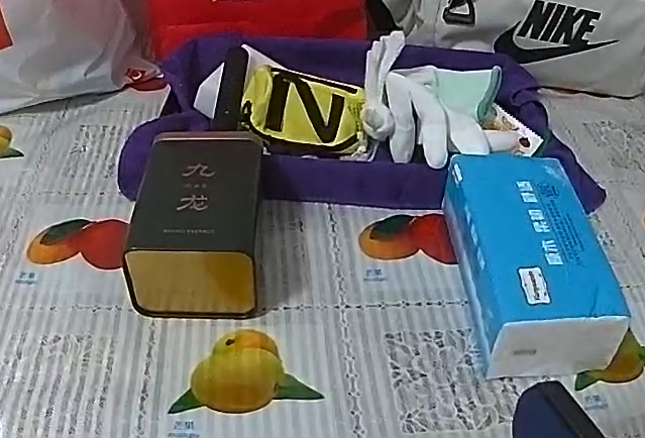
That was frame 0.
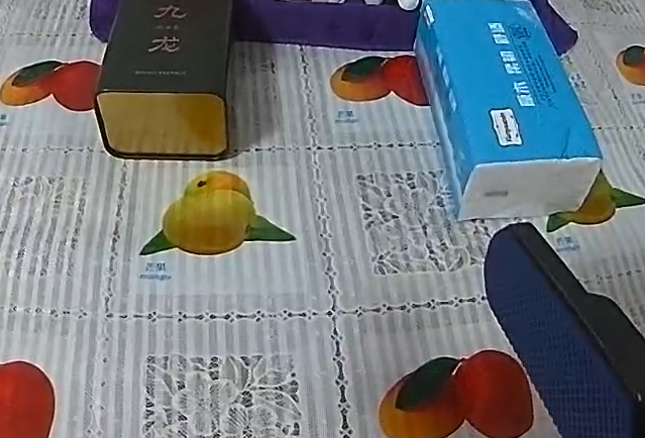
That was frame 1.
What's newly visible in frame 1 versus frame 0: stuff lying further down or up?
Down.
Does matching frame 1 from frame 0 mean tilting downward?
Yes.
